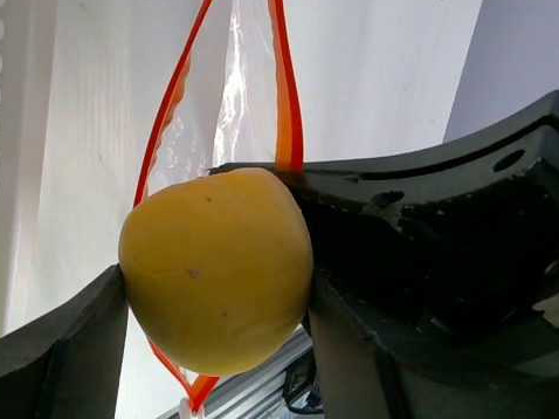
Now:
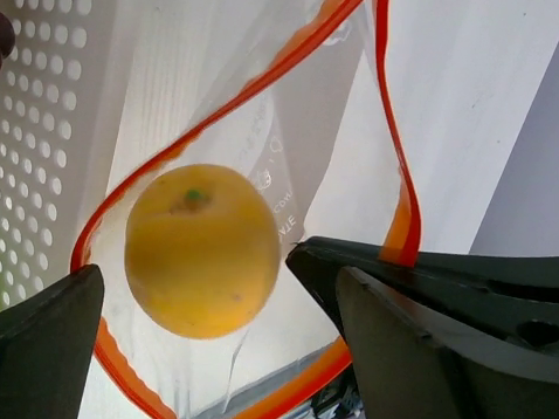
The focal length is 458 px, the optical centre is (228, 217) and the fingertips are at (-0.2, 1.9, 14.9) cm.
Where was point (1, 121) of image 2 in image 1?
out of view
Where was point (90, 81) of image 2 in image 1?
[13, 72]
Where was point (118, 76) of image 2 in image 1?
[41, 64]
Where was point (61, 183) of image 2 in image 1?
out of view
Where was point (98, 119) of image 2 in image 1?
[25, 110]
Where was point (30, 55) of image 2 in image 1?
out of view
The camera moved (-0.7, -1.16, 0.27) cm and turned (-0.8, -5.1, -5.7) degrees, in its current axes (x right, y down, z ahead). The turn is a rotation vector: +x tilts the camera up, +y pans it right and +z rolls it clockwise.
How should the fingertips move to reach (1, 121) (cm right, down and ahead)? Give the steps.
In image 1: out of view, so can't triangulate
Estimated depth: about 20.7 cm
Right of the camera: about -10.4 cm
Down from the camera: about -4.4 cm
Offset = (right, down, depth) - fingertips = (-10.4, -4.4, 20.7) - (-0.2, 1.9, 14.9) = (-10.2, -6.3, 5.8) cm
Between the fingers? no
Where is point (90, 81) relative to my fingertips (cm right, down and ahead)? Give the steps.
In image 1: (13, 72)
Lens distortion: small
Corrected for the turn = (13, 72) rotated by (0.8, 5.1, 5.7) degrees = (75, 52)
Disparity in y = 52 - 81 = -29 px
Pixels from centre = 52 - 217 = -165 px
Depth = (focal length * move down - pixels from centre * move ahead) / disparity = (458 * (-1.16) - (-165) * 0.27) / (-29) = (-531.28 - (-44.55)) / (-29) = -486.73 / (-29) = 16.8 cm
Right of the camera = (x - centre x) * depth / focal length = (90 - 228) * 16.8 / 458 = -5.1 cm
Down from the camera = (y - centre y) * depth / focal length = (81 - 217) * 16.8 / 458 = -5.0 cm
Offset = (right, down, depth) - fingertips = (-5.1, -5.0, 16.8) - (-0.2, 1.9, 14.9) = (-4.9, -6.9, 1.9) cm
Between the fingers? no
